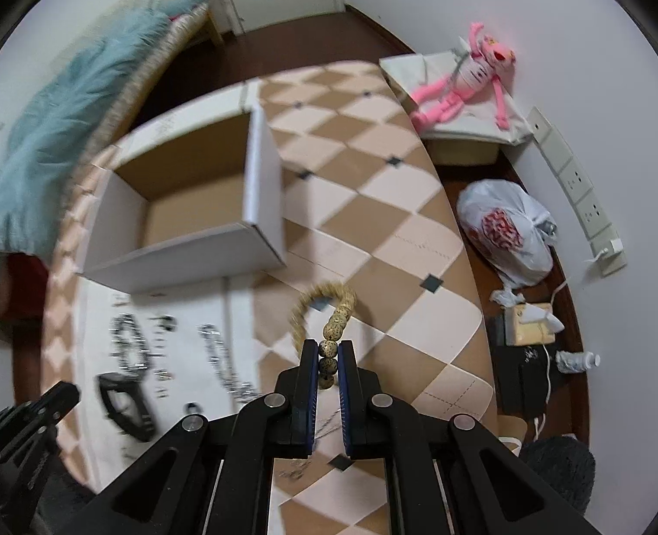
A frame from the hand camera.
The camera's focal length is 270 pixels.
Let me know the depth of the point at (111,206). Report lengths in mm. 197
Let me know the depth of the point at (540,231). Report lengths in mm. 467
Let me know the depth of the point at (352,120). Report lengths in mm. 257
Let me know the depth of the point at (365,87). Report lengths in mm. 279
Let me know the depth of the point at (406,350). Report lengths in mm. 173
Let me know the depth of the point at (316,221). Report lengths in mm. 217
